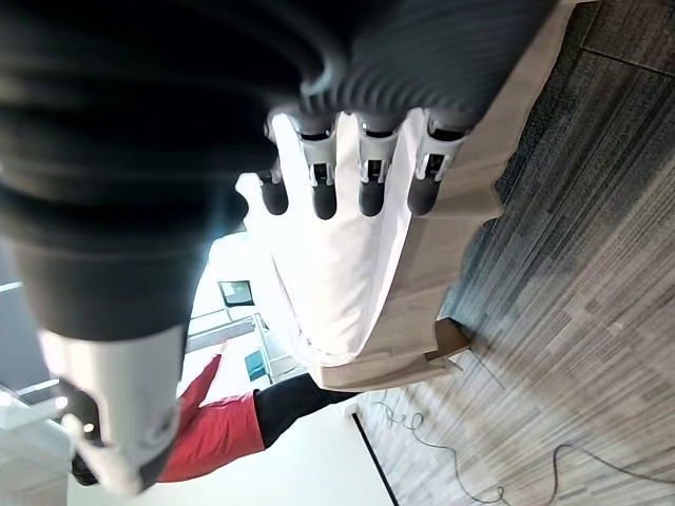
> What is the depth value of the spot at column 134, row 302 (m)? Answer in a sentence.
The range from the camera to the spot at column 134, row 302 is 0.067 metres.
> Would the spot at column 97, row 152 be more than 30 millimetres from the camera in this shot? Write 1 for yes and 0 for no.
1
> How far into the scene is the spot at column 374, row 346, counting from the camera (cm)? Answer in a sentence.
The spot at column 374, row 346 appears at a camera distance of 83.5 centimetres.
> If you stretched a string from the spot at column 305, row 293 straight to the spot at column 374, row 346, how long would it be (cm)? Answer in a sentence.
From the spot at column 305, row 293 to the spot at column 374, row 346 it is 31.0 centimetres.
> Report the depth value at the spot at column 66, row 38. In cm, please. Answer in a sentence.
The camera sees the spot at column 66, row 38 at a depth of 4.5 centimetres.
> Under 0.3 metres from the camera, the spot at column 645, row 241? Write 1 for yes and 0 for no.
0
